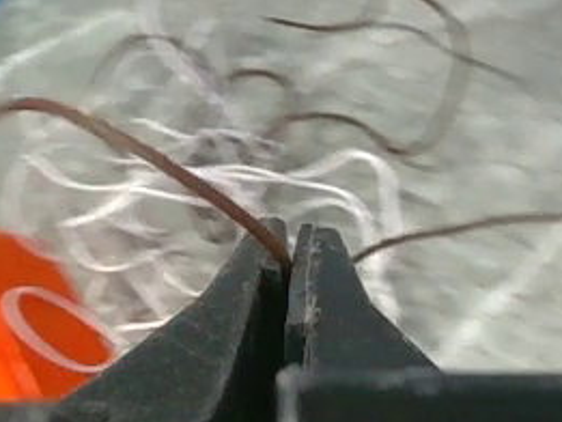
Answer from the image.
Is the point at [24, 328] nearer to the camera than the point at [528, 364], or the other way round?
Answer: the point at [528, 364]
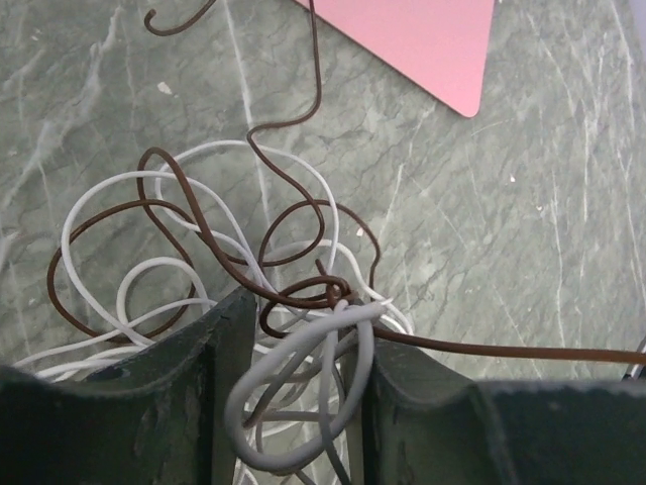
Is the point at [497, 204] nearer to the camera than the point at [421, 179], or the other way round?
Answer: the point at [421, 179]
